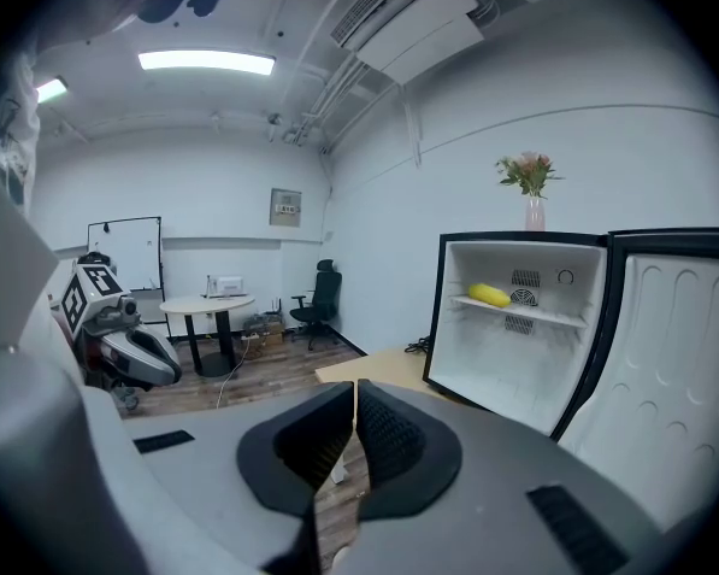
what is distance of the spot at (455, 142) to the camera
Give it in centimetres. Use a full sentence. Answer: Relative to the camera, the spot at (455, 142) sits at a depth of 107.7cm.
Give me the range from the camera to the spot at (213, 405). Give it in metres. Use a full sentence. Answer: The spot at (213, 405) has a depth from the camera of 1.080m.
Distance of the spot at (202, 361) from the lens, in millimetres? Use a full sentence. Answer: Measured from the camera, the spot at (202, 361) is 1613mm away.
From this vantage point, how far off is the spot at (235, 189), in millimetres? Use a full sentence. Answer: From where the picture was taken, the spot at (235, 189) is about 2087mm away.
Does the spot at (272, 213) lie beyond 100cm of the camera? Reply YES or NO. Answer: YES
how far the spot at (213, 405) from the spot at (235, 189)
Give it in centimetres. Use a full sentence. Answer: distance from the spot at (213, 405) to the spot at (235, 189) is roughly 261.2cm
